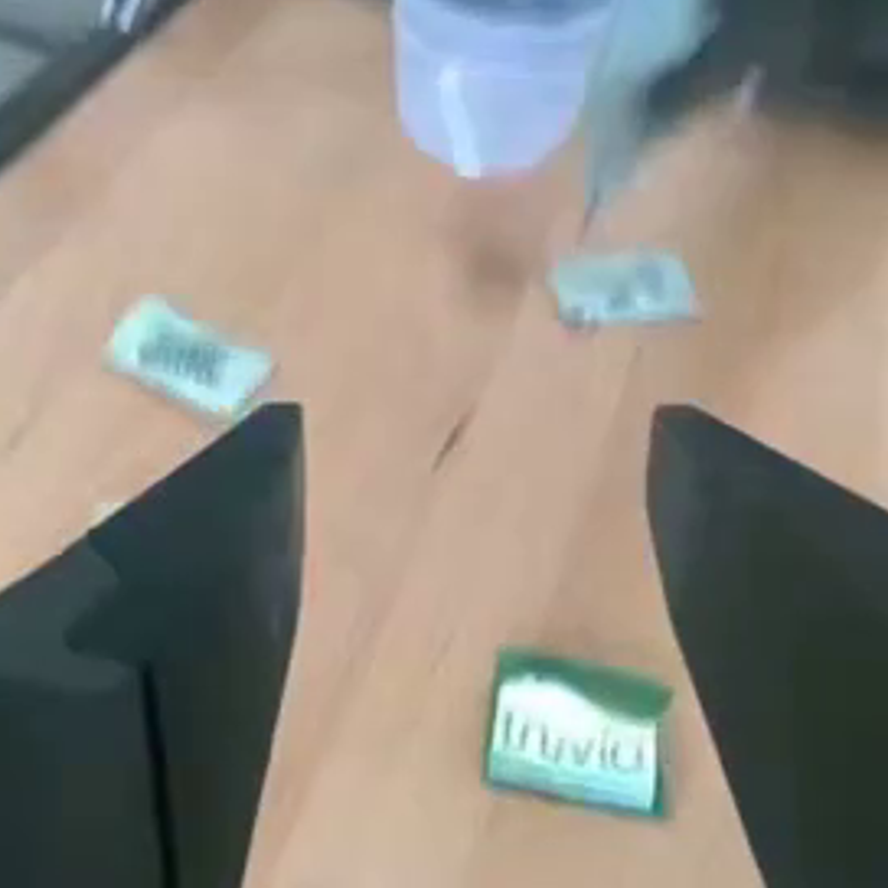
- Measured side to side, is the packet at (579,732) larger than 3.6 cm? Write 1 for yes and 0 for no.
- 1
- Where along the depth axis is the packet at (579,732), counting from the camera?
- Close to 0.302 m.
